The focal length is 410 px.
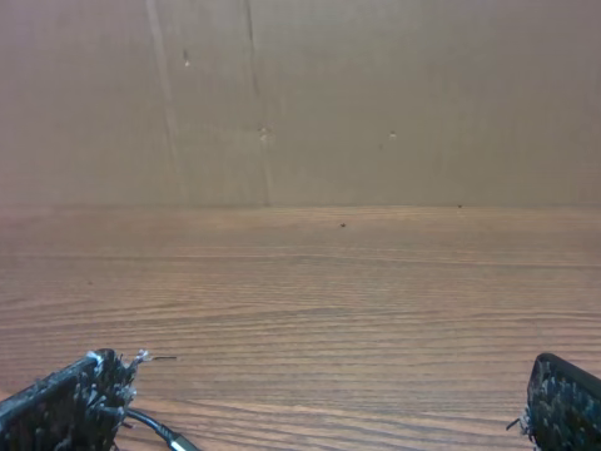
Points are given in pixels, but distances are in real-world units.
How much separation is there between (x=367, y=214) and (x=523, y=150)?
0.796 feet

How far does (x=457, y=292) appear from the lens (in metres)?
0.41

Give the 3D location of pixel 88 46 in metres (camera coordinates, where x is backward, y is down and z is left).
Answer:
(-0.612, -0.259, 0.307)

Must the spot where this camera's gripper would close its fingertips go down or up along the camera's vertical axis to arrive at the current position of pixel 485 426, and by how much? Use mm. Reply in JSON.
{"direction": "down", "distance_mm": 107}

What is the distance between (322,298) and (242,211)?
0.27 m

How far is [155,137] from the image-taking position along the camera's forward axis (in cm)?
65.2

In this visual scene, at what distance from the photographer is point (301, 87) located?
1.900 feet

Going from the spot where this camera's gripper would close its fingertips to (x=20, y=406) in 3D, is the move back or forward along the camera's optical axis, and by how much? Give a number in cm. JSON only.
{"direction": "back", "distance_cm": 2.5}

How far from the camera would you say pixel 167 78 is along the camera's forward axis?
609 millimetres

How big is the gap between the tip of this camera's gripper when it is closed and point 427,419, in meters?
0.23

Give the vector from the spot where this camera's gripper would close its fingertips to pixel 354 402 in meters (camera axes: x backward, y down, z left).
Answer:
(-0.211, 0.100, -0.034)

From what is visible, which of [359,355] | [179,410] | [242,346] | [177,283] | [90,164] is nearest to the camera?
[179,410]

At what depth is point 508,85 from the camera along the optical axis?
1.726 feet

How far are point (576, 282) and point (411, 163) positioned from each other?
0.895ft

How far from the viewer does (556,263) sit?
44.4 centimetres

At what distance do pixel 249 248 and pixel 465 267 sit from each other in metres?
0.27

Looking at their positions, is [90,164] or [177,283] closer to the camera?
[177,283]

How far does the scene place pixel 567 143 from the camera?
0.54 meters

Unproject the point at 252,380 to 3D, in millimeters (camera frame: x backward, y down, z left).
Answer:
(-337, 127, 39)

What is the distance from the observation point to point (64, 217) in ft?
2.25

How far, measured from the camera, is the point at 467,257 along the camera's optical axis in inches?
18.56

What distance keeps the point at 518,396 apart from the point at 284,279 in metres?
0.26

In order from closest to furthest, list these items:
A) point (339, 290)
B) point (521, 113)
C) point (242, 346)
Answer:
point (242, 346), point (339, 290), point (521, 113)

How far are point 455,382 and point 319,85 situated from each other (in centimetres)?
42.5

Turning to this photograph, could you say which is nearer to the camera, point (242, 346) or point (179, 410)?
point (179, 410)

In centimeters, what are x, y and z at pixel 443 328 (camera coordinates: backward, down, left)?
(-36.7, 9.6, -13.3)

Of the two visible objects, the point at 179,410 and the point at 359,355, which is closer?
the point at 179,410
